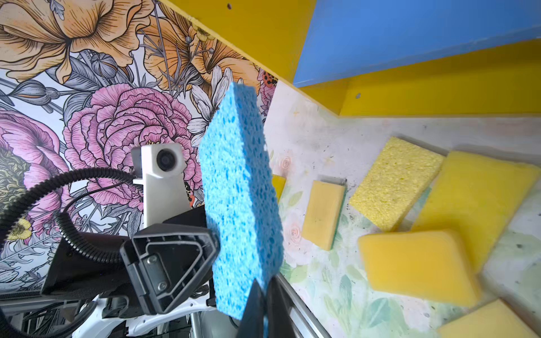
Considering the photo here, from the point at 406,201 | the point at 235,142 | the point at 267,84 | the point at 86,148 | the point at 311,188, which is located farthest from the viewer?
the point at 267,84

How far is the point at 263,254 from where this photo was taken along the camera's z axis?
0.09 m

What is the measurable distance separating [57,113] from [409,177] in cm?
72.3

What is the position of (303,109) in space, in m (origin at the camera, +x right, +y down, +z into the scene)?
(0.102, -0.172, 0.500)

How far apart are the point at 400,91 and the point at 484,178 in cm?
16.1

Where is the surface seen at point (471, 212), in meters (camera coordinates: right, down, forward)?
(0.230, 0.035, 0.210)

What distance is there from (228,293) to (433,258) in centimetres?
23.1

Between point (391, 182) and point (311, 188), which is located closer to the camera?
point (391, 182)

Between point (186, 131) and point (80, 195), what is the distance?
31.7 cm

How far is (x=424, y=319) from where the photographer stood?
0.24 meters

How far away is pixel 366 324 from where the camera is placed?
291mm

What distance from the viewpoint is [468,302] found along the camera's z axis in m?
0.19

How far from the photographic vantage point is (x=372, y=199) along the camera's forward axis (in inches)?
11.89

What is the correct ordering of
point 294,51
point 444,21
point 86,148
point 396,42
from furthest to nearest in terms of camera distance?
point 86,148 > point 294,51 > point 396,42 > point 444,21

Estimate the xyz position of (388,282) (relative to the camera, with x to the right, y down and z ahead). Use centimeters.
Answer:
(16.4, 12.8, 25.0)

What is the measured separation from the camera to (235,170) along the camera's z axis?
101 mm

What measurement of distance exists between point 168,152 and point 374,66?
23.5 centimetres

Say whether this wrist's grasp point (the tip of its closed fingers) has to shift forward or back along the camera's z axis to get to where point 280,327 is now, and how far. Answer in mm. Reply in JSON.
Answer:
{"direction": "back", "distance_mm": 33}

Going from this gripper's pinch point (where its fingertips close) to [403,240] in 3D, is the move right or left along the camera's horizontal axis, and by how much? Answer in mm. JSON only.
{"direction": "right", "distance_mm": 173}

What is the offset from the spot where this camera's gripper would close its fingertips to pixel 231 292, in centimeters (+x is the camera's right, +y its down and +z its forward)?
(-1.7, 0.7, 0.9)

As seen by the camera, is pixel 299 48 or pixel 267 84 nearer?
pixel 299 48

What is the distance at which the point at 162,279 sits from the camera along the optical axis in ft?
0.47

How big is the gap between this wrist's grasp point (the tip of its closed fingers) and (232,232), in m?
0.03

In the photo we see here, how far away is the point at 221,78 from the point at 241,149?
58.5cm

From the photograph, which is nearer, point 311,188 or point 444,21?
point 444,21

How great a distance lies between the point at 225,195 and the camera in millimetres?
109

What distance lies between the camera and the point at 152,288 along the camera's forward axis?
0.14 metres
